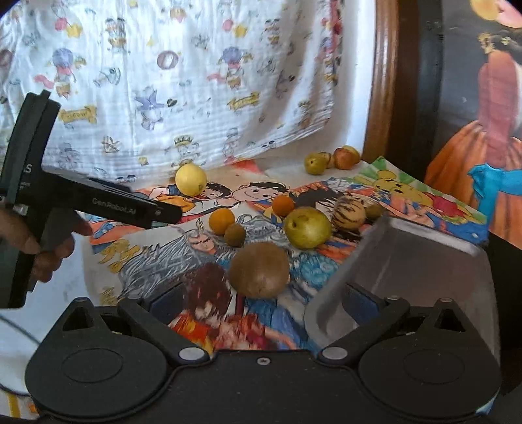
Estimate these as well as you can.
estimated width of the kiwi located at 259,269 (meters) ... 0.06
the metal tray located at 424,261 depth estimate (meters) ... 0.29
more distant: the kiwi located at 259,269 or the cartoon-printed paper sheets located at 156,261 ... cartoon-printed paper sheets
